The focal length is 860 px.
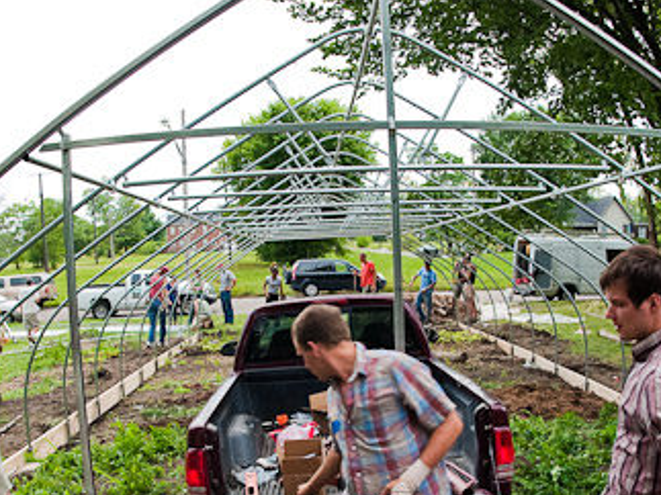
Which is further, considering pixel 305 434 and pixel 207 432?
pixel 305 434

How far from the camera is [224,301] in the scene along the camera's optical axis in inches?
876

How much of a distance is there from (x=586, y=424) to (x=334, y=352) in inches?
252

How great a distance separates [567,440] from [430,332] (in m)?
11.1

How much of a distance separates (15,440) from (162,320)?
27.1ft

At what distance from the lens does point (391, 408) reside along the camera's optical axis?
3.55m

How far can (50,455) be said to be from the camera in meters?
8.54

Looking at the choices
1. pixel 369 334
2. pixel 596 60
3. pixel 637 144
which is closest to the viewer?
pixel 369 334

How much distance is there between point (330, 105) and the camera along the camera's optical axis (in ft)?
140

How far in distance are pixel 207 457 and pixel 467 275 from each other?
1714 centimetres

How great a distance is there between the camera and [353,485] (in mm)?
3642

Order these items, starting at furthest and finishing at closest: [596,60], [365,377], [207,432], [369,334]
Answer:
1. [596,60]
2. [369,334]
3. [207,432]
4. [365,377]

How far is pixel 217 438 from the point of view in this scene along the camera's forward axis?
5.08 metres

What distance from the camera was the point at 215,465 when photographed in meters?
5.02

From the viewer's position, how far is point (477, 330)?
19.2m

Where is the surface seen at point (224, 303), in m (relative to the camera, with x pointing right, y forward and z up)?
(-2.80, 22.29, -1.52)

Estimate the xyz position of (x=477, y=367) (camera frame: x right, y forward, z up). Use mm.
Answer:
(2526, 14659, -2093)

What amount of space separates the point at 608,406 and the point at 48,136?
292 inches

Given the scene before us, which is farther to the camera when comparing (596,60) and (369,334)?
(596,60)

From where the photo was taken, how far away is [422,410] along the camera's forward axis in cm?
357

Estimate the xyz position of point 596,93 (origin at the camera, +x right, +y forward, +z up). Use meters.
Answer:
(4.66, 15.62, 2.65)

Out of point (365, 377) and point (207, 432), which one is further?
point (207, 432)

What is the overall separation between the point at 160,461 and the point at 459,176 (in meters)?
8.12
